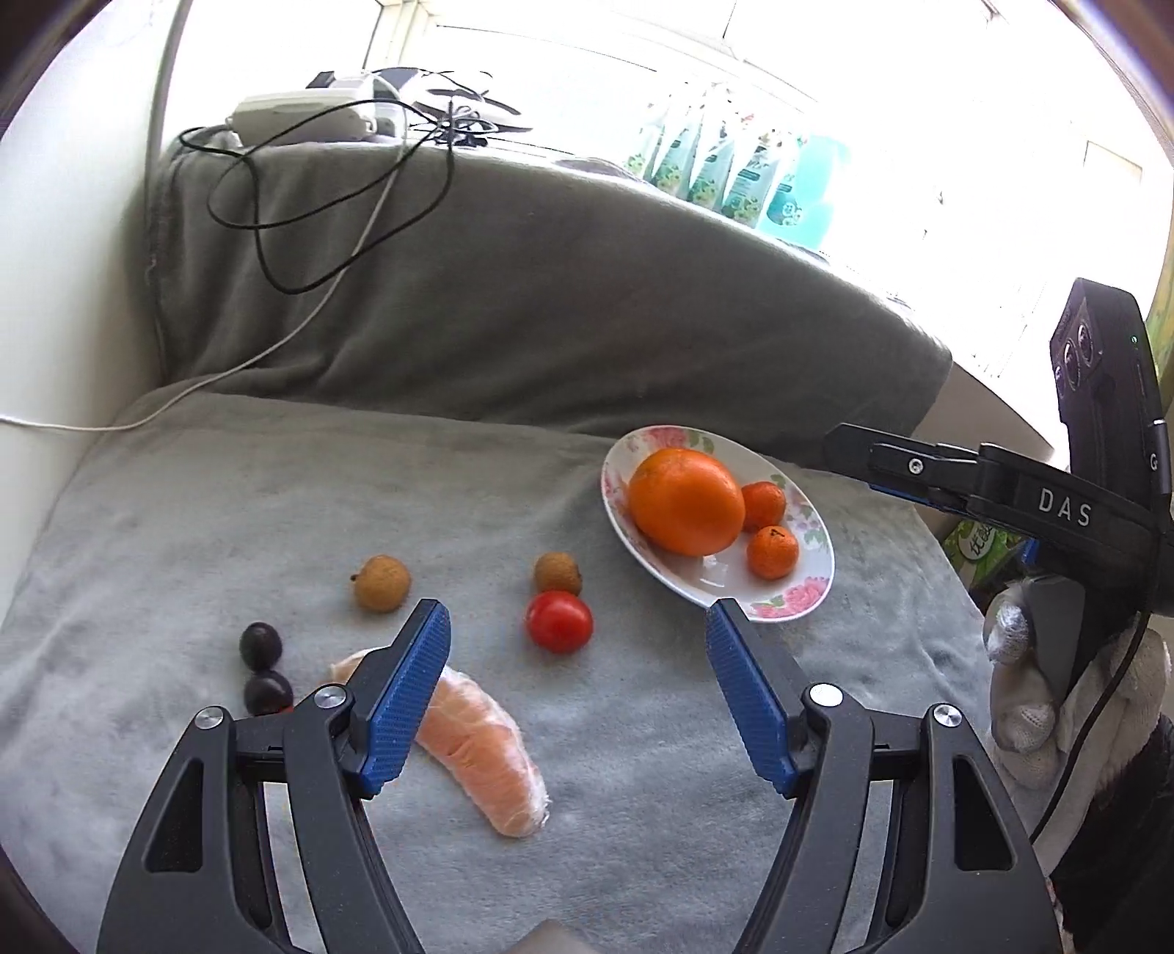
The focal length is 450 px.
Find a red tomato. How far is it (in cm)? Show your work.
Position in the image: (560, 624)
Endpoints: (529, 606), (590, 637)
Apparent size = √((590 − 529)² + (637 − 606)²) = 68 px
Physical size ≈ 3.3 cm
Distance from the camera = focal length × physical size ÷ apparent size = 450 × 3.3 ÷ 68 = 21.8 cm
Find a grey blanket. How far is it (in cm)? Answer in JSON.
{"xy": [197, 525], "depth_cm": 19.3}
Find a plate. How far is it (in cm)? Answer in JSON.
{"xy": [715, 584], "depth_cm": 27.4}
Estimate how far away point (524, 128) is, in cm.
55.7
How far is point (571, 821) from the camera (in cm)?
15.3
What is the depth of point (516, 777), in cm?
14.8
